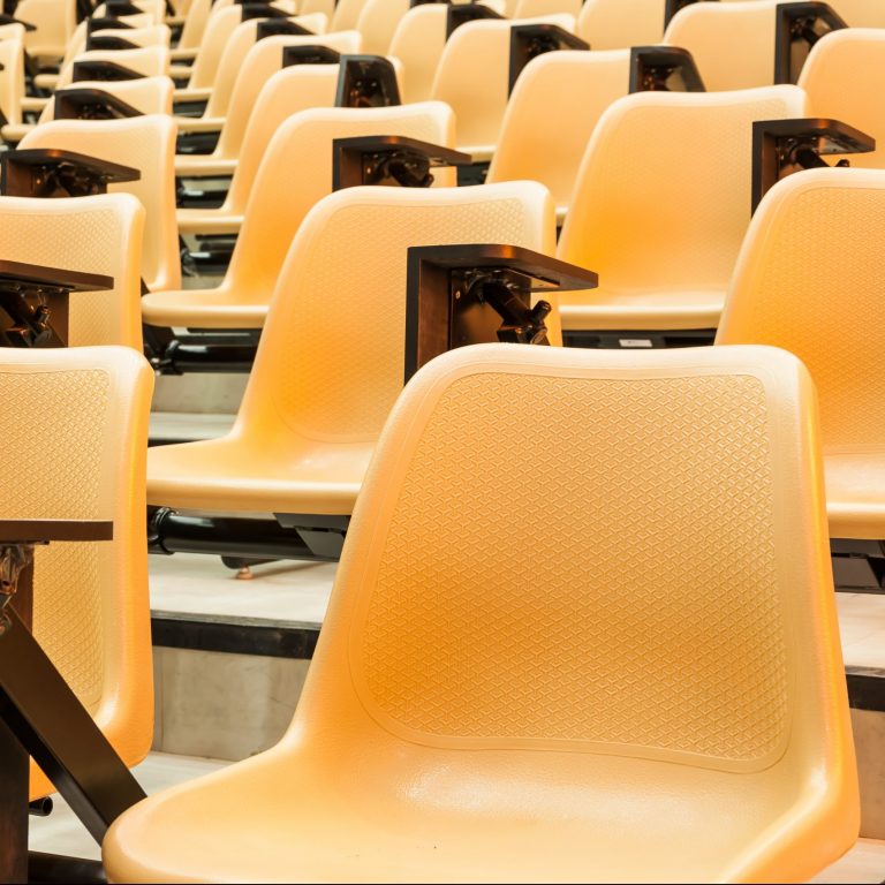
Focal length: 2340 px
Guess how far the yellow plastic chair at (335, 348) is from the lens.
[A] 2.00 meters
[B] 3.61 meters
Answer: B
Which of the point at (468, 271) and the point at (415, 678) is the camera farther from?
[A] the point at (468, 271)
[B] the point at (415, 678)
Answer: A
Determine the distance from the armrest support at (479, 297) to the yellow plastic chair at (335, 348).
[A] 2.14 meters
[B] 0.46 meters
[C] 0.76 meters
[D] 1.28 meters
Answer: B
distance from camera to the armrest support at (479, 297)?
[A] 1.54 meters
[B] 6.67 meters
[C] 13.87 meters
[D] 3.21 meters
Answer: D
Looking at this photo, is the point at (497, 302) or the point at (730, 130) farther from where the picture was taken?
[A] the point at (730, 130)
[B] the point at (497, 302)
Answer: A
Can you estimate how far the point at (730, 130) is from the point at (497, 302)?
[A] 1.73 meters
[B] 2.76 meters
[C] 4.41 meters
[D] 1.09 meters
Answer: D
